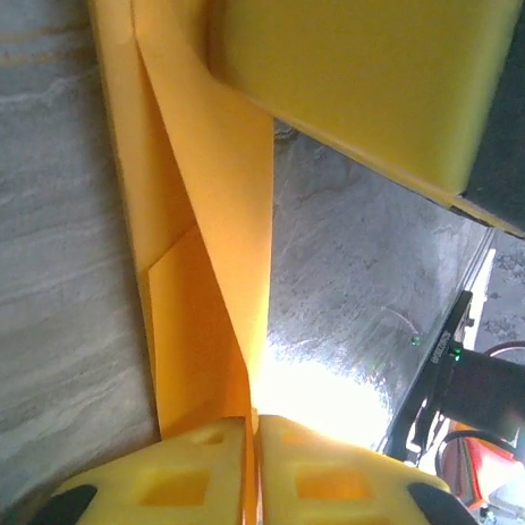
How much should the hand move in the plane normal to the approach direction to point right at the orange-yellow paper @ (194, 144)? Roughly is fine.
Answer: 1cm to the left / 6cm up
